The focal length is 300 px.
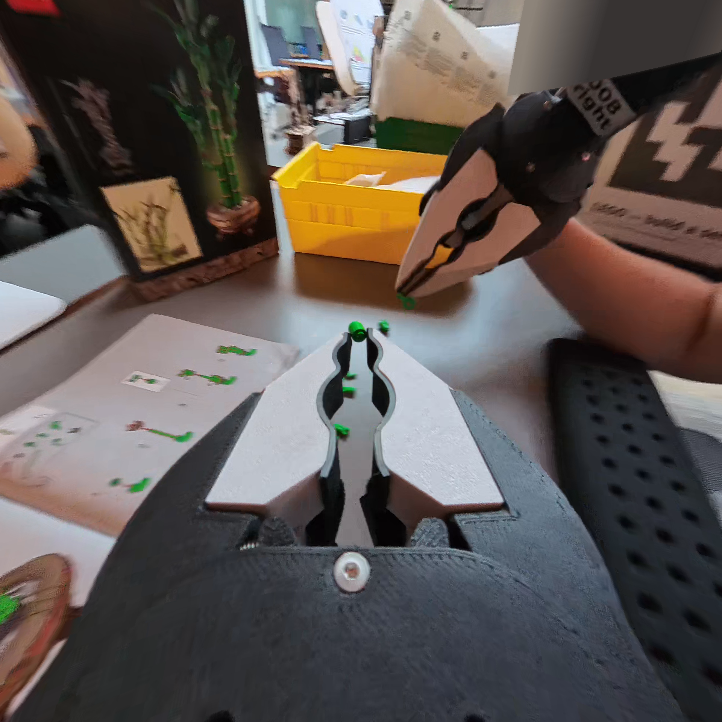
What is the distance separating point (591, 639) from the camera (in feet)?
0.150

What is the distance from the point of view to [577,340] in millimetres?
328

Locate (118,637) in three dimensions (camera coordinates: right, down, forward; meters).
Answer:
(-0.035, 0.040, 0.044)

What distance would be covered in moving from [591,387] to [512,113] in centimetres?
23.3

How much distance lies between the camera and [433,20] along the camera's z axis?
1.625 ft

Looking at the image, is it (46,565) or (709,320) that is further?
(709,320)

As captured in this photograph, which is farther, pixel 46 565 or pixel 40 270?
pixel 40 270

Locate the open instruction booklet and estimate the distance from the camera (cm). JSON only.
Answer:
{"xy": [129, 394], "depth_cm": 26.0}

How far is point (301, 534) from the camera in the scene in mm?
192

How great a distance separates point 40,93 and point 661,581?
522 millimetres

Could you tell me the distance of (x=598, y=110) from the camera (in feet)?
0.595

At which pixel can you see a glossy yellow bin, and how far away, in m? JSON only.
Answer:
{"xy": [352, 219], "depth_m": 0.403}

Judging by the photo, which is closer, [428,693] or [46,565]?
[428,693]

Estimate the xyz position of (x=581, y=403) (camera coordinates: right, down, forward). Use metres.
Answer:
(0.192, 0.037, 0.264)

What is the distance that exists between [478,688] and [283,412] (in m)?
0.067

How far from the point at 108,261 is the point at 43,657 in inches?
16.69

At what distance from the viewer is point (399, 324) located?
35.6 cm

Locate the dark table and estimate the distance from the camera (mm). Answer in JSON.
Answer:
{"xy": [449, 352], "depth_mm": 327}

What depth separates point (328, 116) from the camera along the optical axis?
1.137 metres

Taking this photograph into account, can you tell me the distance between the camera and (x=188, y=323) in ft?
1.082
